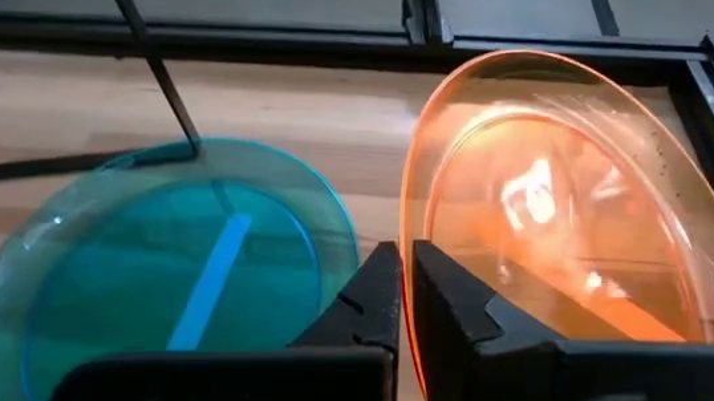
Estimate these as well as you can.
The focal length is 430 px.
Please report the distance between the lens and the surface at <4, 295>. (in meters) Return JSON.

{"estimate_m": 0.191}

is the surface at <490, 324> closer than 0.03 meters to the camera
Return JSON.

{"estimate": false}

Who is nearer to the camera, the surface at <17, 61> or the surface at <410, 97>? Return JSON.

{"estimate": "surface at <410, 97>"}

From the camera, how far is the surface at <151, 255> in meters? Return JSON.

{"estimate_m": 0.200}

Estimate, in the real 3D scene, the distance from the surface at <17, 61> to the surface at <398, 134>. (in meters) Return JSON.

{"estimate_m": 0.267}

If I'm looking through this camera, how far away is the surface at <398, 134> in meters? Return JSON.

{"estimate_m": 0.238}

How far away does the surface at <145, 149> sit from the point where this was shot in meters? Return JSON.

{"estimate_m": 0.239}

